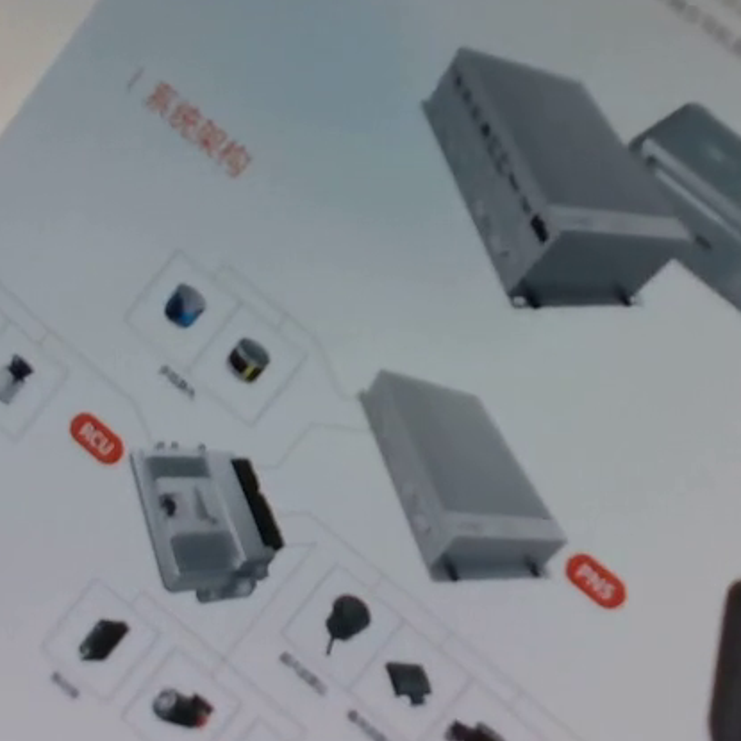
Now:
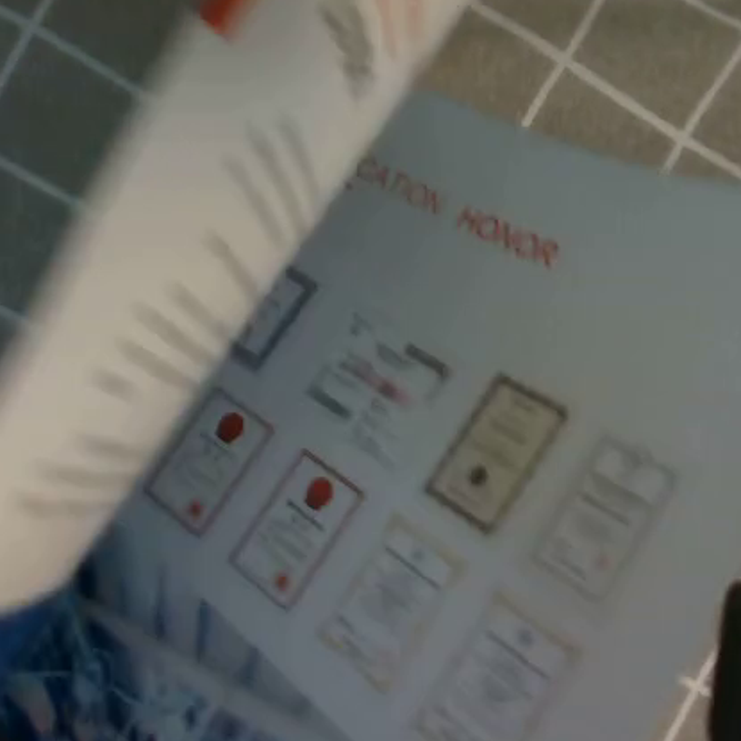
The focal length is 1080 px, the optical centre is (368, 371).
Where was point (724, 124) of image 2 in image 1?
out of view
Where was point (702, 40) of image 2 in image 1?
out of view
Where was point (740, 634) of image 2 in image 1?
on the gripper
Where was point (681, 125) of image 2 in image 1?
out of view
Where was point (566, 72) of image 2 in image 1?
out of view
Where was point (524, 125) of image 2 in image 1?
out of view
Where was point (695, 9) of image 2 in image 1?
out of view
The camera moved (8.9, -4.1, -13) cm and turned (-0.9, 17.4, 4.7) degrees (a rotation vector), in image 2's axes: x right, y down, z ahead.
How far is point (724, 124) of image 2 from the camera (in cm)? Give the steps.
Match in image 1: out of view, so can't triangulate
Depth ≈ 36.6 cm
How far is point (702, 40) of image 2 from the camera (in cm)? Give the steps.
Match in image 1: out of view, so can't triangulate
Depth ≈ 36.4 cm
